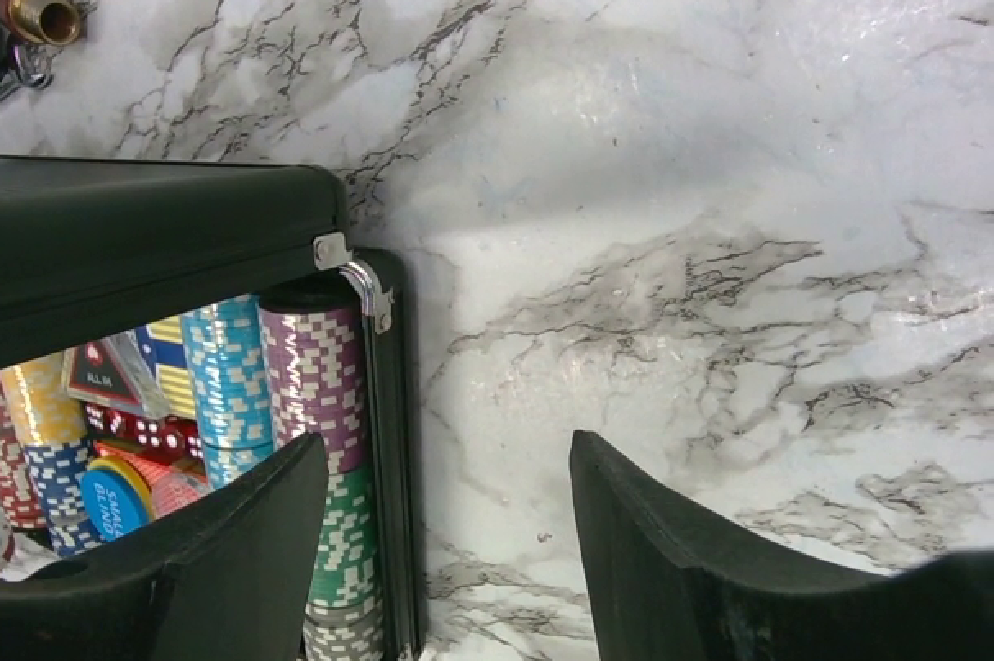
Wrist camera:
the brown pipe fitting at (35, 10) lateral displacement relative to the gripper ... left 6.9 in
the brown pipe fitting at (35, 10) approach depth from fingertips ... 8.0 in
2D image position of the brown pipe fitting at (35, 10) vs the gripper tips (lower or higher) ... higher
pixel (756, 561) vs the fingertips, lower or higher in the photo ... lower
